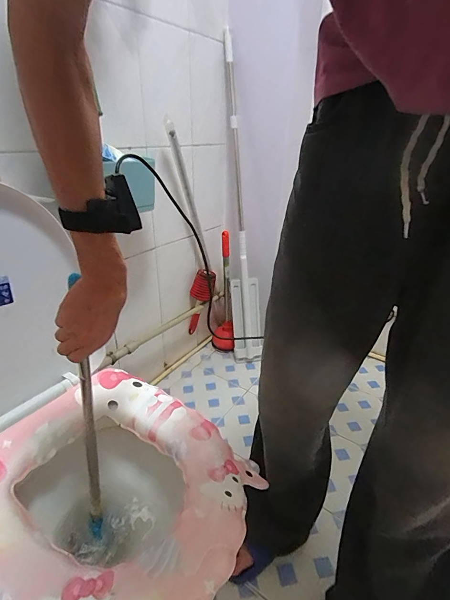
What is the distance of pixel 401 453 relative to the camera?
1.651ft

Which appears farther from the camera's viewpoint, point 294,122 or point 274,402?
point 294,122

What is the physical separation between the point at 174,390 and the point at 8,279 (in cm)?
80.3

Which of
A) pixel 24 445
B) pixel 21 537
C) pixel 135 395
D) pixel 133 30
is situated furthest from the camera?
pixel 133 30

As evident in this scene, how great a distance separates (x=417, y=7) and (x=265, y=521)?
85.8 cm

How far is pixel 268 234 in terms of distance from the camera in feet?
4.09

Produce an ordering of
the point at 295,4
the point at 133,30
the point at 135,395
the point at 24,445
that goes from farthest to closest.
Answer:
the point at 295,4 > the point at 133,30 > the point at 135,395 > the point at 24,445

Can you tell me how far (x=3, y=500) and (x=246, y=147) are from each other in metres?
1.11

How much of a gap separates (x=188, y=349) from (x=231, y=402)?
0.34 metres

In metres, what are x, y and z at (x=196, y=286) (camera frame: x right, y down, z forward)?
(-0.114, -0.054, 1.283)

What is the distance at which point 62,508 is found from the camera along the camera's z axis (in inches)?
23.50

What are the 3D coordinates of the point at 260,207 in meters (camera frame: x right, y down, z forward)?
(0.130, -0.342, 1.207)

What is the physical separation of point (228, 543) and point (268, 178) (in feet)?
3.51

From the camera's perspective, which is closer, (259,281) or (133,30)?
(133,30)

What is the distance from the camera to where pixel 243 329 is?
4.319 ft

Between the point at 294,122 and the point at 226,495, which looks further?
the point at 294,122

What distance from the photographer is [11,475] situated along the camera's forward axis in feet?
1.63

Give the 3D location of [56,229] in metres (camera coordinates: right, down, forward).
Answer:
(-0.309, -0.130, 0.596)

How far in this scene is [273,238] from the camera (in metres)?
1.25

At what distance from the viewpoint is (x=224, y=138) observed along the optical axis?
122.2 cm

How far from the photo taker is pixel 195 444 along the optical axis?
543 mm

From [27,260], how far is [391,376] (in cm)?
64.7

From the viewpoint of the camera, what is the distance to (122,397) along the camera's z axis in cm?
63.8
